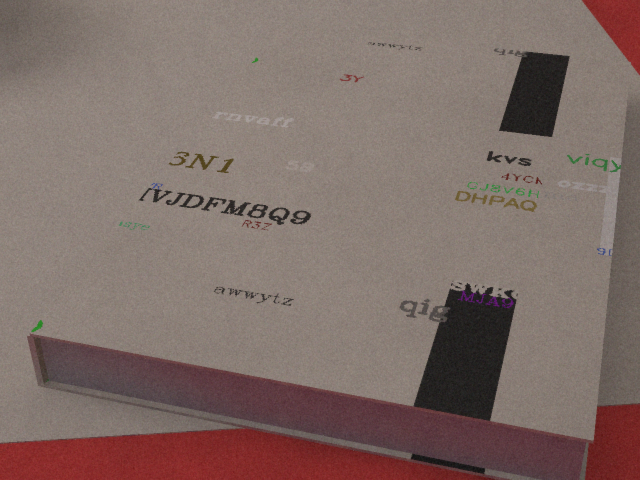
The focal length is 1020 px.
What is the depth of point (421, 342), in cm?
27.4
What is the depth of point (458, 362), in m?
0.267
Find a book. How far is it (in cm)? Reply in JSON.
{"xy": [370, 258], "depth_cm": 30.6}
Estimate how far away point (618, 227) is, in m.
0.353
